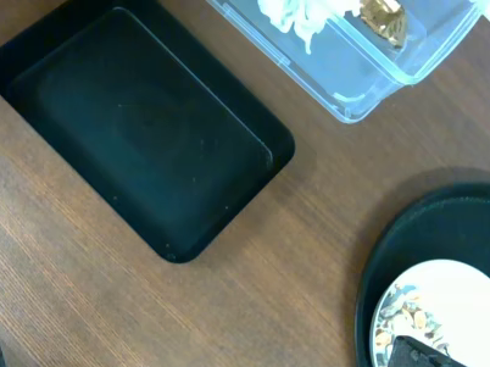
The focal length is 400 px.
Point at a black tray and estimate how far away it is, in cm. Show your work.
Location: (139, 107)
Endpoints: (77, 171), (202, 47)
Size in pixels = √((202 - 77)² + (171 - 47)²) = 176 px
Physical size ≈ 19.0 cm
Distance from the camera = focal length × physical size / size in pixels = 400 × 19.0 / 176 = 43.2 cm
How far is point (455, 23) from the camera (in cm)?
41.4
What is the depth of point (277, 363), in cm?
39.7
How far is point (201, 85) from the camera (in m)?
0.439
